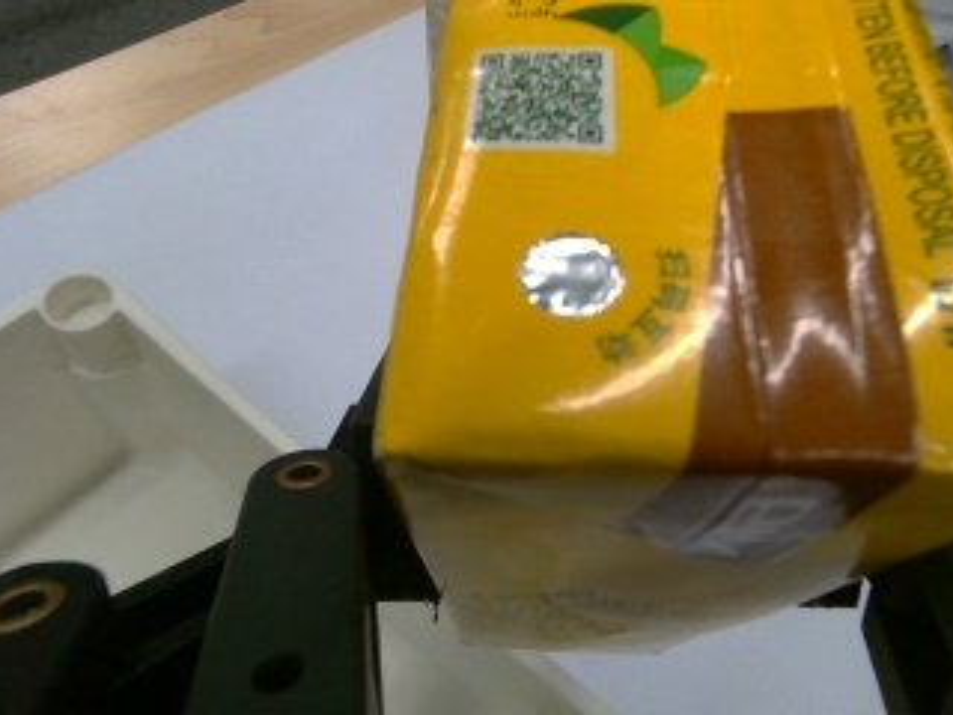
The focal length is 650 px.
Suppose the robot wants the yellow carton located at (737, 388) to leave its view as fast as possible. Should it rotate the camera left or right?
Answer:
Left
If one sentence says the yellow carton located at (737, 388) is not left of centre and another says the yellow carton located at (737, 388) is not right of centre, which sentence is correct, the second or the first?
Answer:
The first
